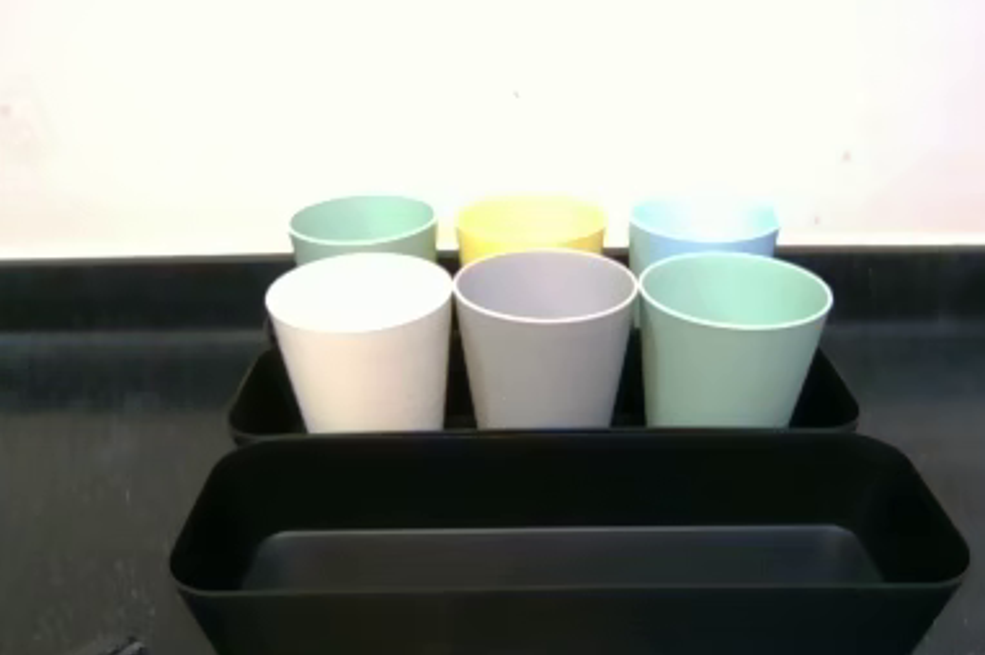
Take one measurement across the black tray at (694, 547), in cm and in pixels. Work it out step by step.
Physical size ≈ 27.5 cm
Opposite edges: (173, 551), (965, 546)
Apparent size = √((965 − 173)² + (551 − 546)²) = 792 px
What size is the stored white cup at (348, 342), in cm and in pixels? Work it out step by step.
Physical size ≈ 6.8 cm
Opposite edges: (279, 342), (447, 342)
Apparent size = 447 − 279 = 168 px
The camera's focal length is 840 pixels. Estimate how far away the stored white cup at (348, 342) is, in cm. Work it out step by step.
Depth = focal length × physical size ÷ apparent size = 840 × 6.8 ÷ 168 = 34.0 cm
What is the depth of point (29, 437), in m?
0.420
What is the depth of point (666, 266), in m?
0.374
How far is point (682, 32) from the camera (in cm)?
45.0
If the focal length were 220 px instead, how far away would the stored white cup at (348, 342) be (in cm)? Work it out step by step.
Depth = focal length × physical size ÷ apparent size = 220 × 6.8 ÷ 168 = 8.9 cm
